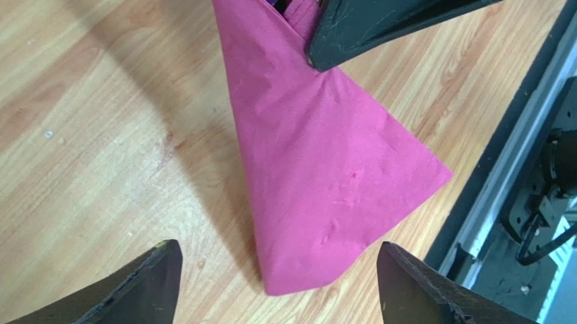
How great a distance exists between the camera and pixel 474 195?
0.404m

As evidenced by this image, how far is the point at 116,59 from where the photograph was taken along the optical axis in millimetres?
245

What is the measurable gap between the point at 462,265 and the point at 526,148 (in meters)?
0.139

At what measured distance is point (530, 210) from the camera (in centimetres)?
42.5

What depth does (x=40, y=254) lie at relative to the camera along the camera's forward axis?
0.216 m

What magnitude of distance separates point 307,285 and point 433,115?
18.3cm

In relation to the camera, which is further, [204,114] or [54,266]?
[204,114]

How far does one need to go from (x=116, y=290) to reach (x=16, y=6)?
7.35 inches

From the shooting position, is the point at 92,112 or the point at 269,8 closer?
the point at 269,8

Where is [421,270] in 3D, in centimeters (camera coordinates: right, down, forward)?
(3.4, 2.8, 11.5)

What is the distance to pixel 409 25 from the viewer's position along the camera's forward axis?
18.2 cm

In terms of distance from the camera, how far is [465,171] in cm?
39.4

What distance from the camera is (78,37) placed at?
0.773ft

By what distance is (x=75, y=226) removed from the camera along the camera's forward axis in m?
0.226

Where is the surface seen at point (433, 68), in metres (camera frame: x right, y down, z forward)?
(0.118, -0.076, 0.381)

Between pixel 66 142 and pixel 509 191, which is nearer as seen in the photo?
pixel 66 142

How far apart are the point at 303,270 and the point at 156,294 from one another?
16.4cm

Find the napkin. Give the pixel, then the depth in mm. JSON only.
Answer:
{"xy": [321, 162], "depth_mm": 225}
